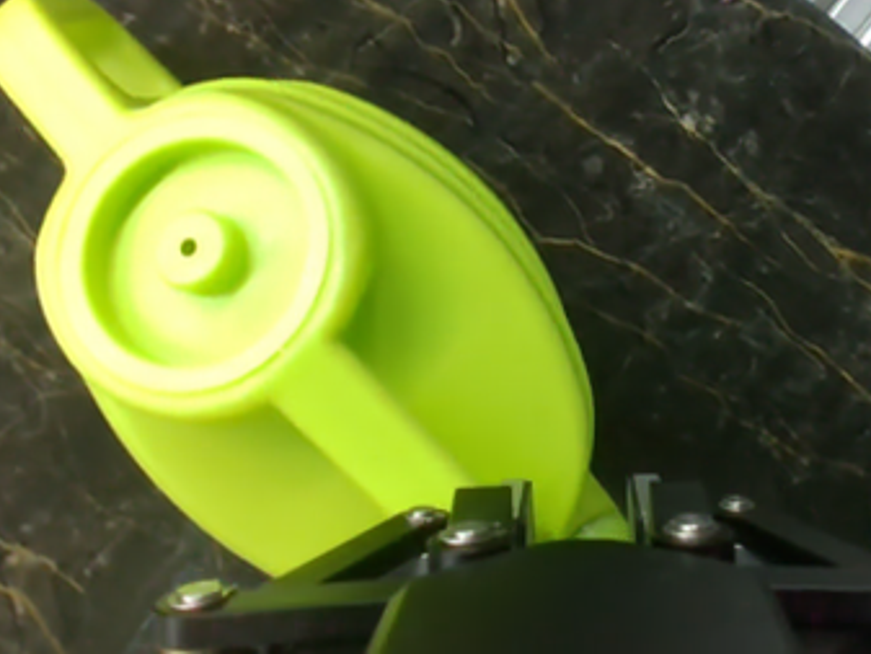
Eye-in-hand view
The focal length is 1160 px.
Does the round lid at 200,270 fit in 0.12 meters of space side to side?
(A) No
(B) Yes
B
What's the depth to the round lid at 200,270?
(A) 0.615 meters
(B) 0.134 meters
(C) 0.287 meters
C
